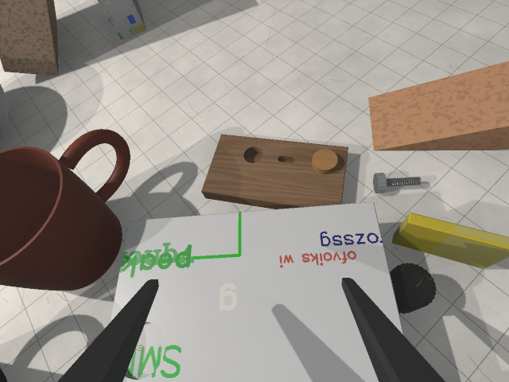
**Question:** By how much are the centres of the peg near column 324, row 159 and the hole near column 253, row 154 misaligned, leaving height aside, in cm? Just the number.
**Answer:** 5.5

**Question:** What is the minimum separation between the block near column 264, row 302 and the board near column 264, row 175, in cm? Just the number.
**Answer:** 0.5

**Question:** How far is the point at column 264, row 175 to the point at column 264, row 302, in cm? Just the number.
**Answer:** 9.6

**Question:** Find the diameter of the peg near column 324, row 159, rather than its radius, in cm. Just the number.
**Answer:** 1.8

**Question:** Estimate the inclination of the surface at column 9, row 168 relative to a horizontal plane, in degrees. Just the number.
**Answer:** 88

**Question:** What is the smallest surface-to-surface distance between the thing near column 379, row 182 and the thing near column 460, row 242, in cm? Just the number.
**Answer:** 2.9

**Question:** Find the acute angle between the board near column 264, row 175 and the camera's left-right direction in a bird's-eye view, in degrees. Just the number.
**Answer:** 13

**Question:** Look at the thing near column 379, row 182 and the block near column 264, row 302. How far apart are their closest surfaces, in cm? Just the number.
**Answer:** 2.3

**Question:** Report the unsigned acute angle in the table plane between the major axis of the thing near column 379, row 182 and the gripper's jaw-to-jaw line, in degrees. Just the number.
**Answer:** 2

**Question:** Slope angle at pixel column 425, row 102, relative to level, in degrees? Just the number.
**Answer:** 19

